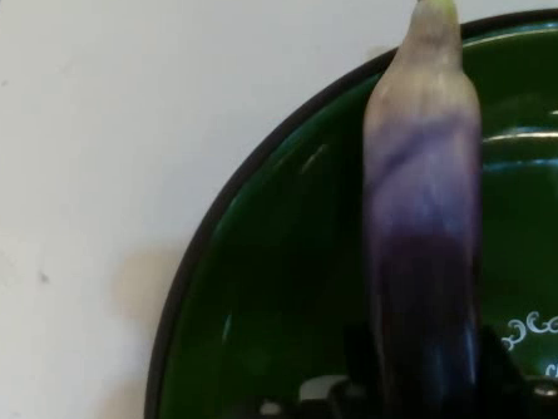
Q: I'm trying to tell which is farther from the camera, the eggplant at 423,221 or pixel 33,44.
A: pixel 33,44
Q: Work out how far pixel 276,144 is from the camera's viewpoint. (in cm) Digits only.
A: 21.2
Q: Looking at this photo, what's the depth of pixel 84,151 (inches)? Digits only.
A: 10.0
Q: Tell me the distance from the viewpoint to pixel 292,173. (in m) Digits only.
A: 0.216
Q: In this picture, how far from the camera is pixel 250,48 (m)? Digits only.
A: 0.252
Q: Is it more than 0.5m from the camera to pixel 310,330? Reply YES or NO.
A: NO
